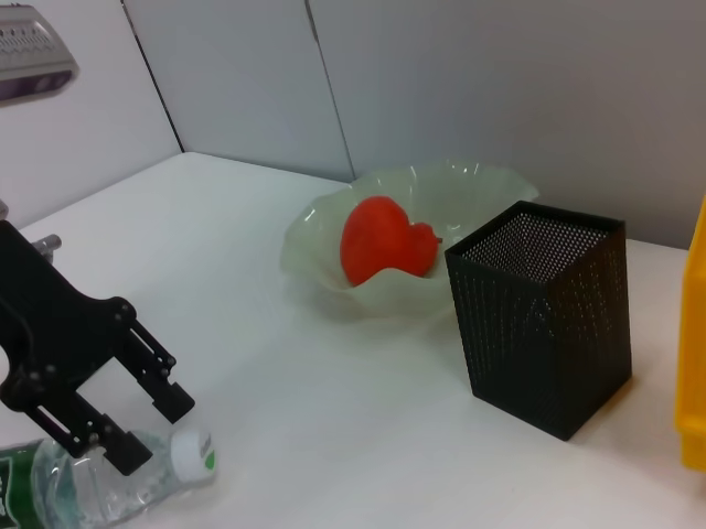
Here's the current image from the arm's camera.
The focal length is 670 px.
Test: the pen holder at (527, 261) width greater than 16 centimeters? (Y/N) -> N.
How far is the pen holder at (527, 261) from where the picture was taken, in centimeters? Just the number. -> 43.4
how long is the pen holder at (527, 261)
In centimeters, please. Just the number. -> 13.5
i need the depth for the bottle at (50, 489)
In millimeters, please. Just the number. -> 384
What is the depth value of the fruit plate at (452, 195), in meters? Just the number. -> 0.626
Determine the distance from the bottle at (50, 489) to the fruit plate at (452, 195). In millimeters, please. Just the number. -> 407
